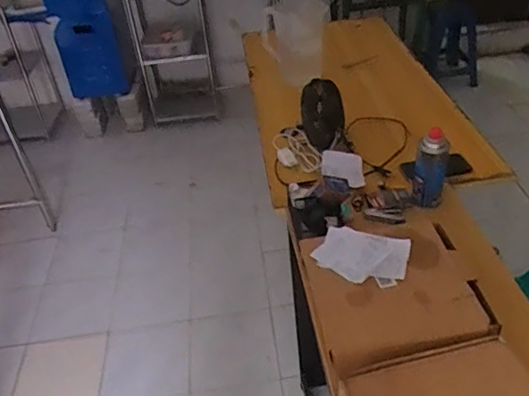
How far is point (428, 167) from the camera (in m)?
1.13
